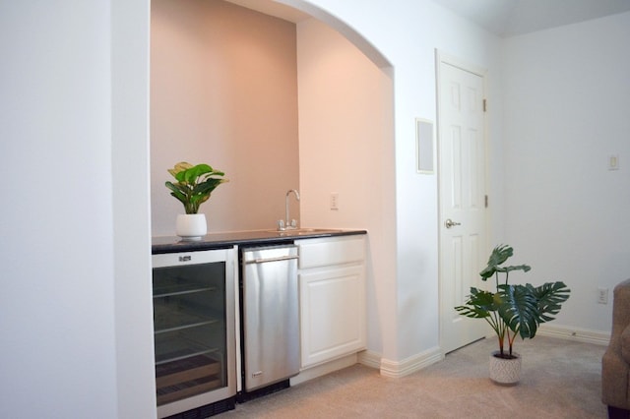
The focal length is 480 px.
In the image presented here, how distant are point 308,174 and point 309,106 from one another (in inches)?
20.9

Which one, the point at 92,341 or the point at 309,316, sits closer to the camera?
the point at 92,341

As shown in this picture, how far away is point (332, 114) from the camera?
11.7 ft

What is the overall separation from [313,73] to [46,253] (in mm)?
2593

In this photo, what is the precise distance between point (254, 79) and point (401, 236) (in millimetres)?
1599

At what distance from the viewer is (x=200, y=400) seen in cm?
245

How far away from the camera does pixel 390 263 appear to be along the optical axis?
3193 mm

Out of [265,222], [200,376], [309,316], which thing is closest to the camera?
[200,376]

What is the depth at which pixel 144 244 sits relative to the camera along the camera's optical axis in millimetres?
1856

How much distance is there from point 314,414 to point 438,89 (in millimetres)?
2395

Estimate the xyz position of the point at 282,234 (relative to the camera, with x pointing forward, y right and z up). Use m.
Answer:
(3.06, -0.21, -0.16)

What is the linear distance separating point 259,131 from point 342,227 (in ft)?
3.15

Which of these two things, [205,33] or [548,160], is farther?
[548,160]

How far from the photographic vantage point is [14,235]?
152 cm

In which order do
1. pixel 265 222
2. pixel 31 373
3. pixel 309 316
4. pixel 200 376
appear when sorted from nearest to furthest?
1. pixel 31 373
2. pixel 200 376
3. pixel 309 316
4. pixel 265 222

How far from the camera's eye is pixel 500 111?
429 centimetres

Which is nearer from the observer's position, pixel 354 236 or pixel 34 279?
pixel 34 279

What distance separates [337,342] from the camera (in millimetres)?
3158

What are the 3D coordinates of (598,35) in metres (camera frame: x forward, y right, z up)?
(3.81, 2.26, 1.39)

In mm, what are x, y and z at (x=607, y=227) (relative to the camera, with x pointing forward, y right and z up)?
(3766, 2311, -144)

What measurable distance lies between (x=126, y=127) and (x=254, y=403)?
170 cm

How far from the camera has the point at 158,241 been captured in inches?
104

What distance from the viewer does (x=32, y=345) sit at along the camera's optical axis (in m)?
1.54
